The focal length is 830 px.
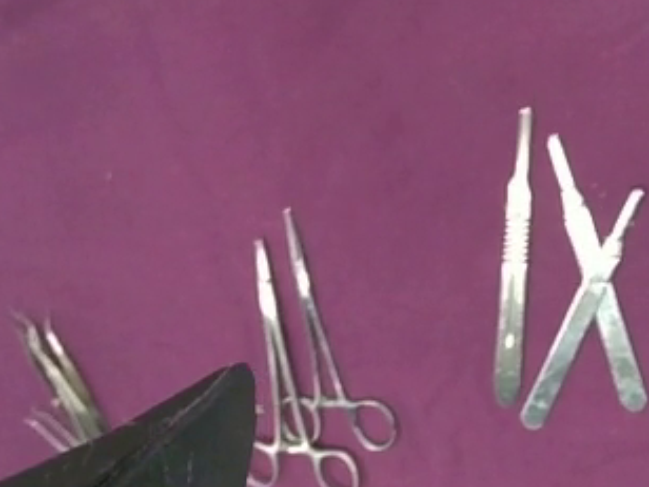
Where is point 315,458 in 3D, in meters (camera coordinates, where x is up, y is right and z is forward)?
(-0.111, -0.004, 0.432)

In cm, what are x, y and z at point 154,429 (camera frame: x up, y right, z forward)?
(-2.4, -2.2, 11.2)

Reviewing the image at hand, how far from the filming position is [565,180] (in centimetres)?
32.2

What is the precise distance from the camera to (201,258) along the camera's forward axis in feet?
1.38

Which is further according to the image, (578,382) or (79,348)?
(79,348)

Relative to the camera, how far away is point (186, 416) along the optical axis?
117 millimetres

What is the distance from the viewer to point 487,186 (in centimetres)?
33.9

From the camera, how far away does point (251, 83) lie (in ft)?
1.23

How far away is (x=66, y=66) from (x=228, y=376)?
31.3cm

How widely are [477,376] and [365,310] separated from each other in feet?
0.20

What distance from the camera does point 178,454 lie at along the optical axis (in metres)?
0.11

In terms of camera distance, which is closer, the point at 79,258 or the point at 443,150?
the point at 443,150

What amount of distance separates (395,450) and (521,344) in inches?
3.68

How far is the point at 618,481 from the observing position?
356 millimetres

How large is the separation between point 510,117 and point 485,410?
13.7cm

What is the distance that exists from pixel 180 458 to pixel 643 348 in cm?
26.5

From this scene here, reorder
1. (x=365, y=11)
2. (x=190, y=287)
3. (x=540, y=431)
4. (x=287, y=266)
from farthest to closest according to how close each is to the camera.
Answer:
1. (x=190, y=287)
2. (x=287, y=266)
3. (x=540, y=431)
4. (x=365, y=11)

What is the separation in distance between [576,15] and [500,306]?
126 mm

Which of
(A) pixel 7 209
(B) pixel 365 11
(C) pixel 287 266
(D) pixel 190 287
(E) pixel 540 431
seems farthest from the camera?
(A) pixel 7 209

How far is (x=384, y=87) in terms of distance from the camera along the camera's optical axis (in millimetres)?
345

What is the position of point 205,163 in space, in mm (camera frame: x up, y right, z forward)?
(37, -53, 400)

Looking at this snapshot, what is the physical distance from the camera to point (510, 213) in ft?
1.11
